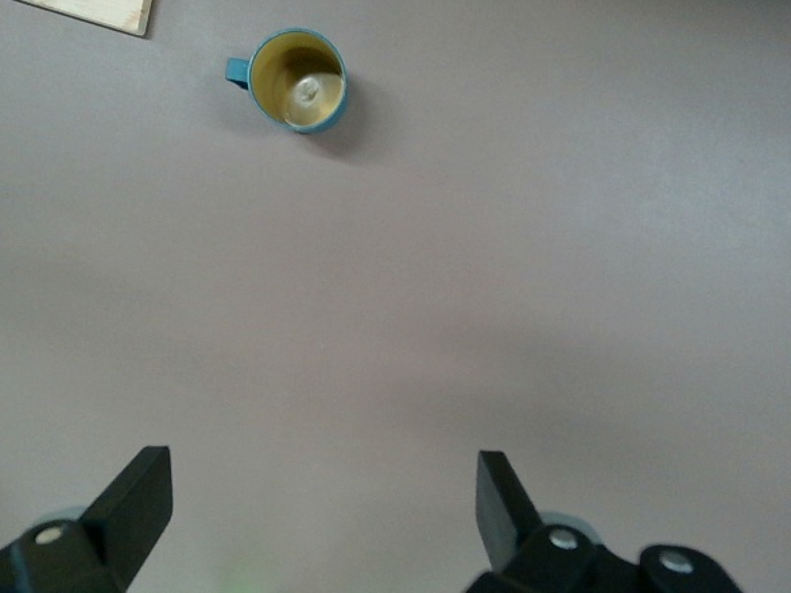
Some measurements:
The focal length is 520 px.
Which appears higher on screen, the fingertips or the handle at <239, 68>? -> the handle at <239, 68>
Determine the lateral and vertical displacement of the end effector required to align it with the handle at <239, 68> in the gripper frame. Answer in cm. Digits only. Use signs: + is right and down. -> [-9.3, -20.1]
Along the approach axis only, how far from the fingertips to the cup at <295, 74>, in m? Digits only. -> 0.385
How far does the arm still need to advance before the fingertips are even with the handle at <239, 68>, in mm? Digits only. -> 309
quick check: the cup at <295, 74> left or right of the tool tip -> left
